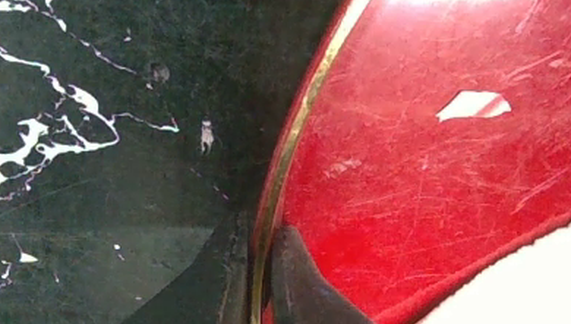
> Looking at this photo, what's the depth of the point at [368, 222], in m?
The depth is 0.152 meters.
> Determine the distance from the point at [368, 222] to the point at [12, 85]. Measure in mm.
approx 85 millimeters
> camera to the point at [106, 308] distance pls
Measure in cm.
I'd estimate 16.7 centimeters.
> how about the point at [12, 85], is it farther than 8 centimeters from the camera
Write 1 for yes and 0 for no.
1
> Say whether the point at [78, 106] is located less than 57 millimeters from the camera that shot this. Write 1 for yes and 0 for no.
0
